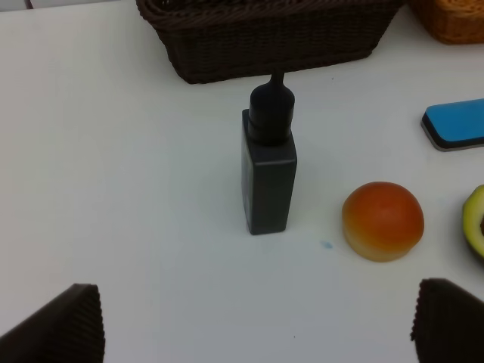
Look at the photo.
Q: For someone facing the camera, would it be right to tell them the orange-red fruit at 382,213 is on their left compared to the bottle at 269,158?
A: yes
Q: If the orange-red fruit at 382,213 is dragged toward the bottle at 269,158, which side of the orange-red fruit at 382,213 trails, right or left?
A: right
